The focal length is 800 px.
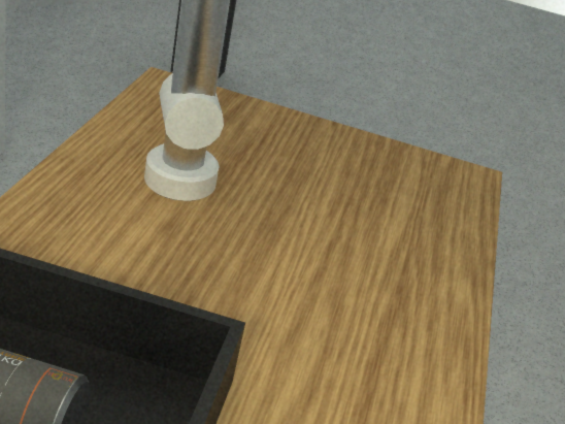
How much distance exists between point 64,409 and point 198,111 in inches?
16.47

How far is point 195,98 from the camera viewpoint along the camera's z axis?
0.912 m

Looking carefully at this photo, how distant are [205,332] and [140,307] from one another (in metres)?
0.062

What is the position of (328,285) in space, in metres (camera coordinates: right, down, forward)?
(0.051, 0.082, 0.905)

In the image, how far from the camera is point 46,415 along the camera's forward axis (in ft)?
1.965

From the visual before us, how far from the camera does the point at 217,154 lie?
1.095m

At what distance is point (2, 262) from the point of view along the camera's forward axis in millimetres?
727

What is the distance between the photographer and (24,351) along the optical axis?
734 millimetres

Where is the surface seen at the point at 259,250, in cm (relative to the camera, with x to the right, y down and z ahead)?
(-2.7, 4.4, 93.4)

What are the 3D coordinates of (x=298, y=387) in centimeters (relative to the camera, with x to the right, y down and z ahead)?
(1.5, 16.6, 76.7)

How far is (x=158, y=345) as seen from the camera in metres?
0.737

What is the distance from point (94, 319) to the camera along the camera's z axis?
73.9cm

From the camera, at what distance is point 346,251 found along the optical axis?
96.6 cm

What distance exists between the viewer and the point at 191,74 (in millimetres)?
908
